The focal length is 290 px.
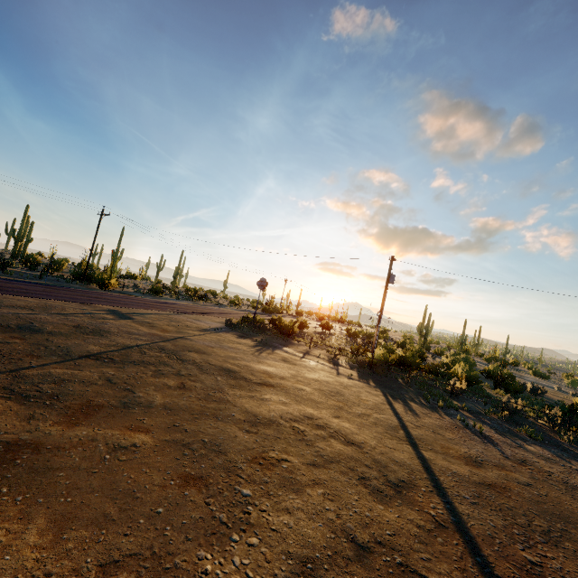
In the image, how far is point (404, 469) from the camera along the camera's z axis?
6957 millimetres

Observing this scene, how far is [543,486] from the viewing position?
8.04 m

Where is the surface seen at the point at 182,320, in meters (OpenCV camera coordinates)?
(-7.95, 2.33, 21.64)

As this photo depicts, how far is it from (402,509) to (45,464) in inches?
243

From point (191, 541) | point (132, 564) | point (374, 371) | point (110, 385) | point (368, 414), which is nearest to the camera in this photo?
point (132, 564)

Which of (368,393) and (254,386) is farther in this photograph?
(368,393)

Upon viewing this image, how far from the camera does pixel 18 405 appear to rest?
593 centimetres

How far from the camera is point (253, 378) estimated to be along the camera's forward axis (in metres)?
11.2

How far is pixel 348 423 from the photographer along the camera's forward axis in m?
9.13

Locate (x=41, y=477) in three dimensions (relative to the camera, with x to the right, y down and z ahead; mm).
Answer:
(-3639, 2774, 4258)

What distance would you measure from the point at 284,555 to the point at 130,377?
672 centimetres

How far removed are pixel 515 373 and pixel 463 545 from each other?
215 ft

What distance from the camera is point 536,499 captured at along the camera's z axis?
708 centimetres

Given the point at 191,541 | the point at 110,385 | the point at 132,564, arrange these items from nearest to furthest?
the point at 132,564
the point at 191,541
the point at 110,385

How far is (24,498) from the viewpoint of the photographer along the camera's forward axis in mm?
3852

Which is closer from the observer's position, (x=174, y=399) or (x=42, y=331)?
(x=174, y=399)

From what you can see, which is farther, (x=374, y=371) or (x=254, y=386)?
(x=374, y=371)

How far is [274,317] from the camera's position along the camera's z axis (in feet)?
105

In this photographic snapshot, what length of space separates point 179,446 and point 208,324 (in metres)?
17.1

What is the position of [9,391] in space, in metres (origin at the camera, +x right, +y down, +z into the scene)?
(-6.16, 2.26, 6.37)

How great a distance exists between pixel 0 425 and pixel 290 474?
210 inches

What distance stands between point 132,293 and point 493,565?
3529cm

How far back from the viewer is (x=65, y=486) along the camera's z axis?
165 inches
